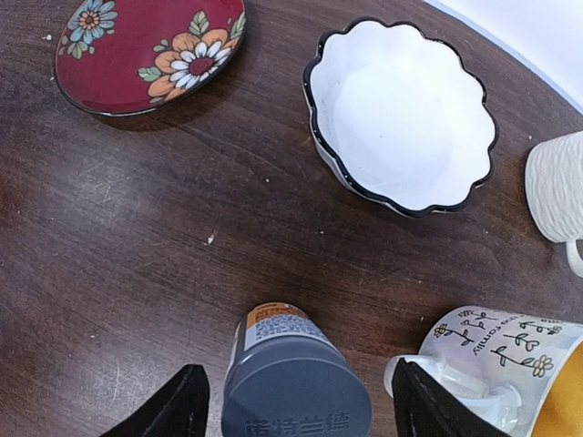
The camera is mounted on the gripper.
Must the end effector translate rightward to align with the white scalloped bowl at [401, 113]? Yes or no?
Yes.

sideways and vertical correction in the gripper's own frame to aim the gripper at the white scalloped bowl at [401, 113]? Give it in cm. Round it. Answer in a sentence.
Aligning the claw with the white scalloped bowl at [401, 113] in the tool frame takes 7 cm right and 7 cm up.

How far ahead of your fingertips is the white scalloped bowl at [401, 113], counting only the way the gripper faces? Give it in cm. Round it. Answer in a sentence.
Along the tool axis, the white scalloped bowl at [401, 113] sits beyond the tool tip by 16 cm.

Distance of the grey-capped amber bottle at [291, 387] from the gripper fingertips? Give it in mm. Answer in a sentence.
The straight-line distance between the gripper tips and the grey-capped amber bottle at [291, 387] is 7 mm.

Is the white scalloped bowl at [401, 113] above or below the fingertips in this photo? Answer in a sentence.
The white scalloped bowl at [401, 113] appears above the fingertips in the photo.

